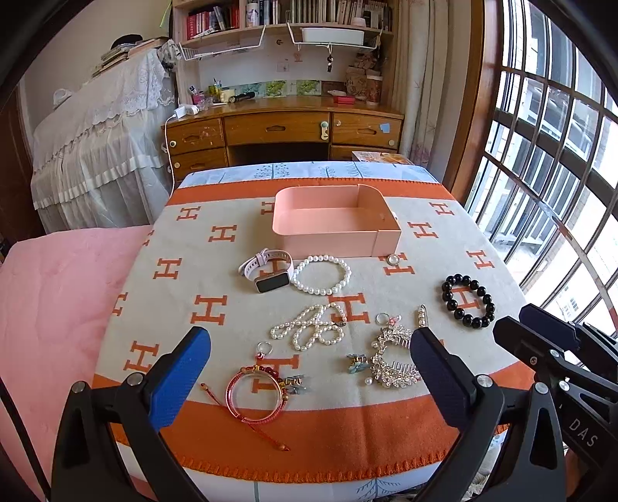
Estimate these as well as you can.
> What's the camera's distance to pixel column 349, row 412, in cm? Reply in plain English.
Looking through the camera, pixel column 349, row 412 is about 19.9cm away.
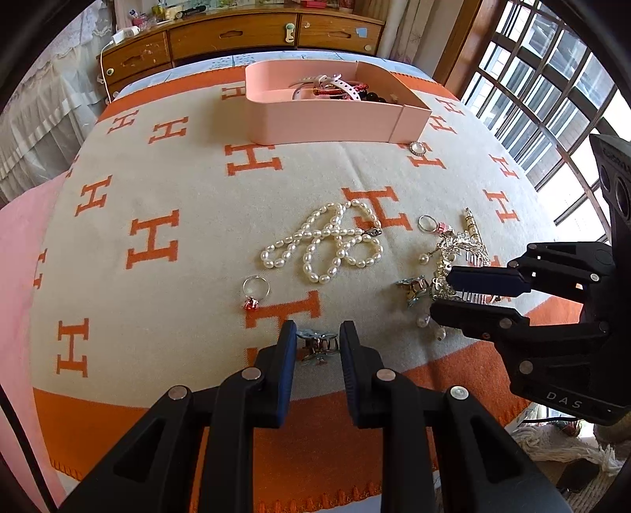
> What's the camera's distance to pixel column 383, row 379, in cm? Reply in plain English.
Looking through the camera, pixel column 383, row 379 is about 7.5cm away.
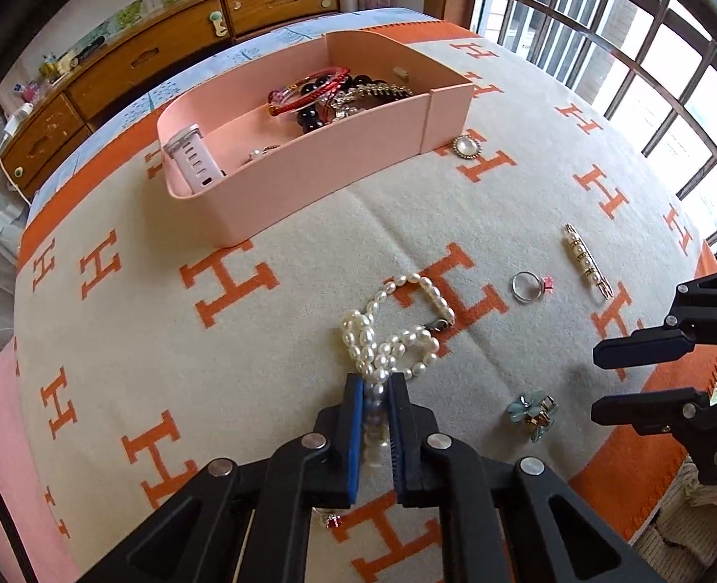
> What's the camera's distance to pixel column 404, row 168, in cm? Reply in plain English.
Looking through the camera, pixel column 404, row 168 is about 17.5cm away.
